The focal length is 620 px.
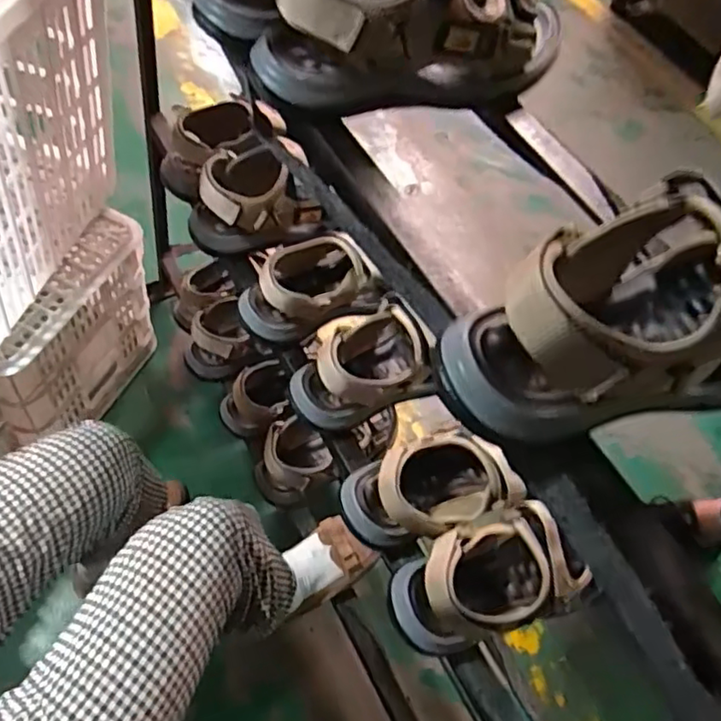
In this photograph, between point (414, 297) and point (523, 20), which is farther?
point (523, 20)

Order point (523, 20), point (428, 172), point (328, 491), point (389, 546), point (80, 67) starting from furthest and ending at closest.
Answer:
point (428, 172) > point (328, 491) > point (80, 67) > point (389, 546) > point (523, 20)

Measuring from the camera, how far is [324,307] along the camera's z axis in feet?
2.341

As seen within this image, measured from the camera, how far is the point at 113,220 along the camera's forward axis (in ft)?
3.154

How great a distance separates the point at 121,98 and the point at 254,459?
3.511 ft

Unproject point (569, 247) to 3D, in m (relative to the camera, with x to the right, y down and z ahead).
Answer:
(0.110, -0.059, 0.371)

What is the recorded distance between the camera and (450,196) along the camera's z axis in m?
1.610

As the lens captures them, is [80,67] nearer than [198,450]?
Yes

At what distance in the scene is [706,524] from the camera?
3.609 feet

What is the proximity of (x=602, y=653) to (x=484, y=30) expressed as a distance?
89.7cm

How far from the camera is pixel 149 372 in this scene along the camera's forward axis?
116.7 centimetres

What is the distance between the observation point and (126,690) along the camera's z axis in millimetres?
384

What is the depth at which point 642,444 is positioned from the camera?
1.359 m

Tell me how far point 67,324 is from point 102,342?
0.438 ft

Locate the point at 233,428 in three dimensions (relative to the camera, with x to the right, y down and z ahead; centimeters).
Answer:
(-21.1, 11.3, 99.0)

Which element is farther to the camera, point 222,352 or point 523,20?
point 222,352

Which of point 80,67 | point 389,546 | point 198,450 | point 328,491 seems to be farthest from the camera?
point 198,450

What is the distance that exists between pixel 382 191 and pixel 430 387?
0.977ft

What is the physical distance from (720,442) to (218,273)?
1.027 m

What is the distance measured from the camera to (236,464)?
1.115m

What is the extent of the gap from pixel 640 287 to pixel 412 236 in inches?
6.12

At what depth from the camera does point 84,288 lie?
879 millimetres

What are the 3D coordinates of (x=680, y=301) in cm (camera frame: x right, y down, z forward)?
(20.5, -3.5, 45.7)
